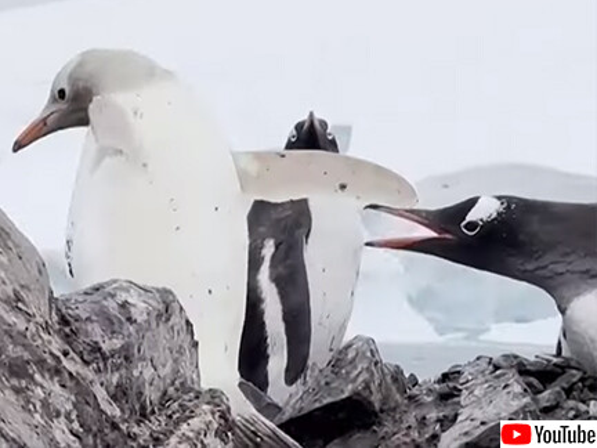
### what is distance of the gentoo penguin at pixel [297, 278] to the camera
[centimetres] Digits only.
319.4

